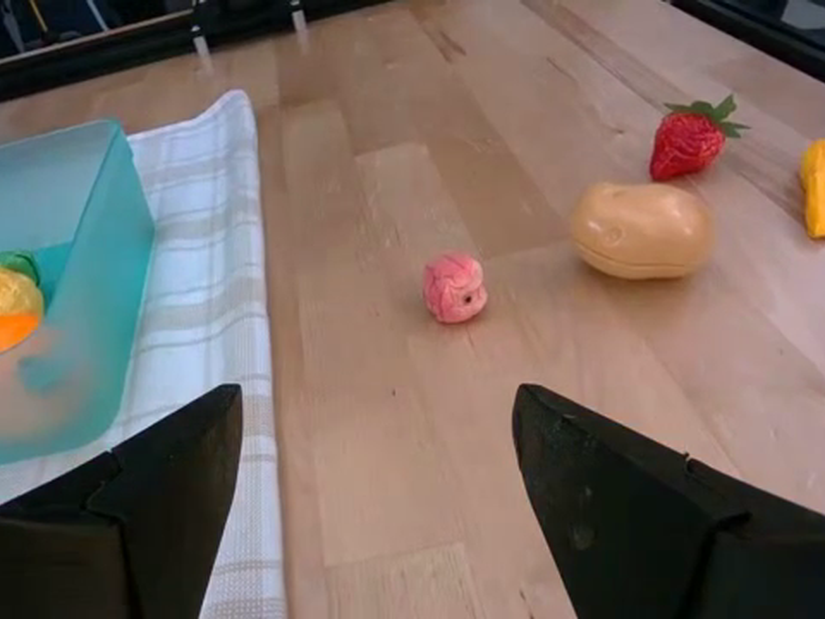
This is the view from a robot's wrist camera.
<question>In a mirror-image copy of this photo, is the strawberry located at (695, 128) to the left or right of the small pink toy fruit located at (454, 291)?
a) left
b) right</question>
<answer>a)</answer>
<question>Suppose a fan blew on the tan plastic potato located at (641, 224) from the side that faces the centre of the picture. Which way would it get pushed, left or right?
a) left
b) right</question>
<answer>b)</answer>
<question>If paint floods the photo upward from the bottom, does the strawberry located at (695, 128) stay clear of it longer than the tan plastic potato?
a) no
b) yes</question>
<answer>b)</answer>
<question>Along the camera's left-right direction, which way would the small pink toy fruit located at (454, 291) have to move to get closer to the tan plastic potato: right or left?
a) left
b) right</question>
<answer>b)</answer>
